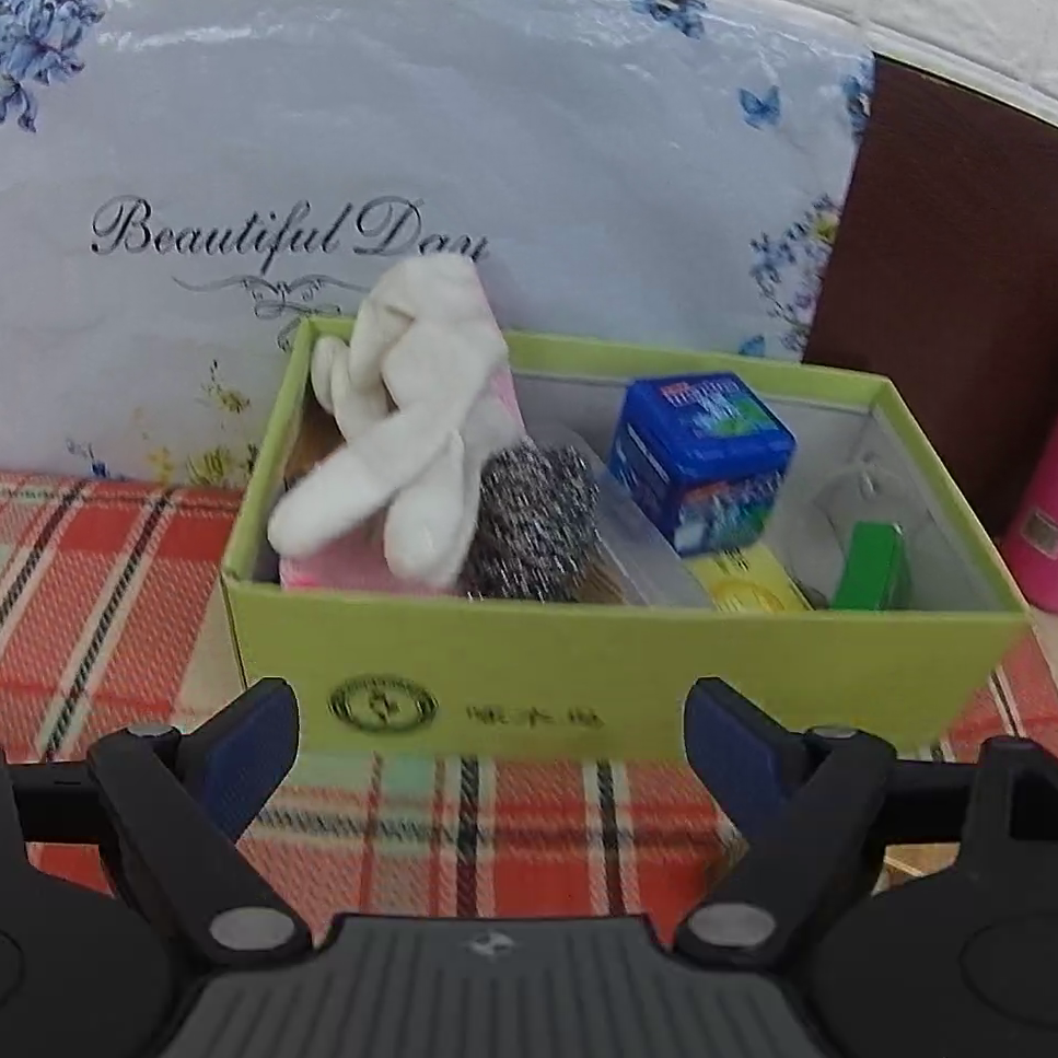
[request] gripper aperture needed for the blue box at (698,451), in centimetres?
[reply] 7.8 cm
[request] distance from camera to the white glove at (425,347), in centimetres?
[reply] 28.2 cm
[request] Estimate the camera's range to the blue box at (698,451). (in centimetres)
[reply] 28.7 cm
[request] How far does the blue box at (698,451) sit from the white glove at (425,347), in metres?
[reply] 0.105 m
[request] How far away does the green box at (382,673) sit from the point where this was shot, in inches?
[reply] 9.8 in
